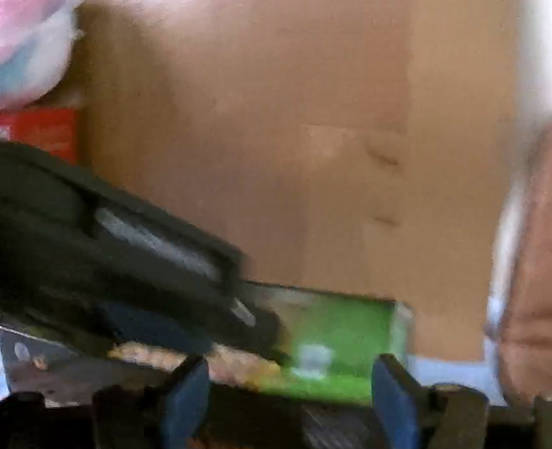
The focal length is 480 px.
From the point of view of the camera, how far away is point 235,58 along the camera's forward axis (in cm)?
42.0

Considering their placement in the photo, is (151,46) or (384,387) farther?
(151,46)

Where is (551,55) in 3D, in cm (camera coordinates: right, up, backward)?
(23.5, 14.8, -35.4)

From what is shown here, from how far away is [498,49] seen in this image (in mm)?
353

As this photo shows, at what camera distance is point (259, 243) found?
456 millimetres

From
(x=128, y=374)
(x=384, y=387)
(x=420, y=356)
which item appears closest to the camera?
(x=384, y=387)

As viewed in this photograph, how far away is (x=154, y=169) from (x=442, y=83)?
279 mm

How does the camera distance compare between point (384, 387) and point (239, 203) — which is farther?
point (239, 203)

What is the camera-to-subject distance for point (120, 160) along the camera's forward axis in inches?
18.77

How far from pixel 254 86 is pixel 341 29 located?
0.091 metres

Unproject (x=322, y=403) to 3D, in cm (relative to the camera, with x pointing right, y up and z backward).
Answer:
(1.7, -6.7, -17.4)

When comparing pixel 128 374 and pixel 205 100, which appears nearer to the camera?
pixel 128 374

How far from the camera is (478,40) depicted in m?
0.355

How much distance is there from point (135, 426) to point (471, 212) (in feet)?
1.227

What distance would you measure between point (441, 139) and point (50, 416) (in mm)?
369

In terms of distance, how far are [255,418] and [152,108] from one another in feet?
1.154

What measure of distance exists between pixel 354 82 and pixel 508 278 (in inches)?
8.56

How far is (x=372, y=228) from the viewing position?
0.424 metres

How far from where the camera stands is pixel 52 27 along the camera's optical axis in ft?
1.268

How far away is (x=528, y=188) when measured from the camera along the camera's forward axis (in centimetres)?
37.6

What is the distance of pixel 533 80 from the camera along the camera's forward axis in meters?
0.362

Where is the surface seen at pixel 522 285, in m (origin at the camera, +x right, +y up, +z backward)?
(0.216, -0.052, -0.388)

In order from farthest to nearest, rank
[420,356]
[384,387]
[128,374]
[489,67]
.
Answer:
[420,356] → [489,67] → [128,374] → [384,387]
